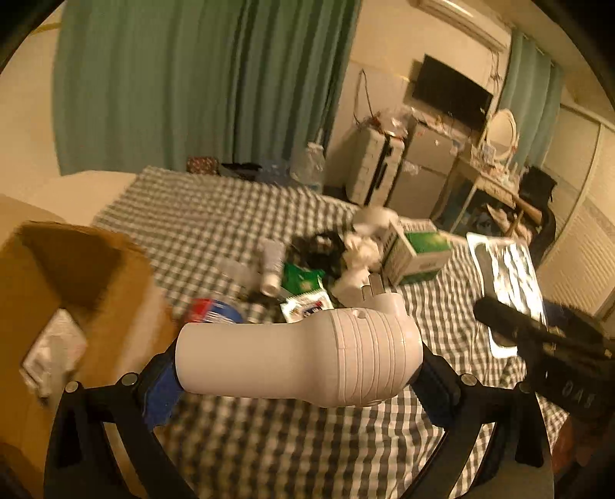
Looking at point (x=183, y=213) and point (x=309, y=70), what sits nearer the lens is point (x=183, y=213).
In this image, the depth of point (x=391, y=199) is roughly 159.0 centimetres.
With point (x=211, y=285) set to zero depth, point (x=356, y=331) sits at -21.6 centimetres.
